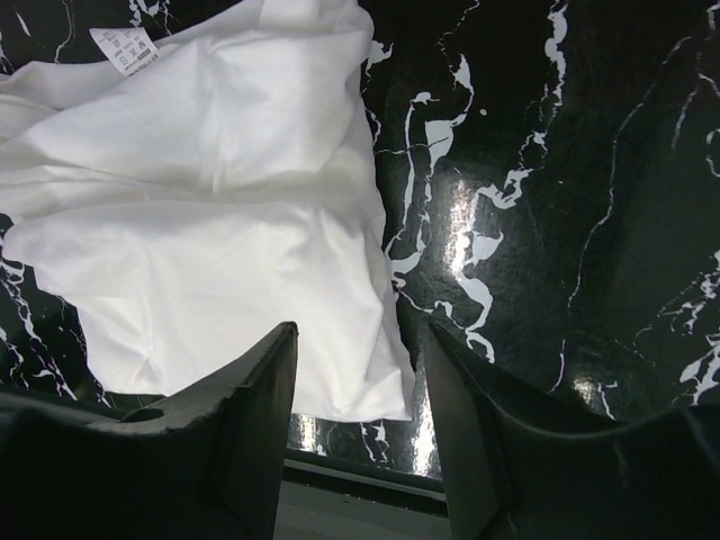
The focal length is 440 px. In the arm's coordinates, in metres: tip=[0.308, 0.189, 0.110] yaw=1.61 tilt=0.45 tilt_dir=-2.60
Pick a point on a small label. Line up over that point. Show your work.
Small label: pixel (128, 47)
Spot straight below the gripper: (403, 225)
Offset right in the image ≈ -0.129 m
Offset up in the image ≈ 0.087 m
Image right, in the arm's axes = (cos(yaw), sin(yaw)) = (cos(1.61), sin(1.61)) = (-0.039, 0.999)
Image up, in the arm's axes = (-sin(yaw), cos(yaw)) = (-0.999, -0.039)
Move = offset right × image right + offset up × image up = -0.129 × (-0.039, 0.999) + 0.087 × (-0.999, -0.039) = (-0.082, -0.132) m
New position = tip + move = (0.308, 0.189) + (-0.082, -0.132) = (0.226, 0.057) m
Length of the move = √((-0.082)² + (-0.132)²) = 0.155 m
Lined up already (within 0.02 m)? 0.155 ≥ 0.02, so no
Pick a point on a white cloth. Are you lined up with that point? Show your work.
White cloth: pixel (116, 168)
Spot straight below the gripper: (403, 225)
Offset right in the image ≈ -0.154 m
Offset up in the image ≈ 0.029 m
Image right, in the arm's axes = (cos(yaw), sin(yaw)) = (cos(1.61), sin(1.61)) = (-0.039, 0.999)
Image up, in the arm's axes = (-sin(yaw), cos(yaw)) = (-0.999, -0.039)
Move = offset right × image right + offset up × image up = -0.154 × (-0.039, 0.999) + 0.029 × (-0.999, -0.039) = (-0.023, -0.155) m
New position = tip + move = (0.308, 0.189) + (-0.023, -0.155) = (0.285, 0.034) m
Length of the move = √((-0.023)² + (-0.155)²) = 0.157 m
Lined up (within 0.02 m)? 0.157 ≥ 0.02, so no
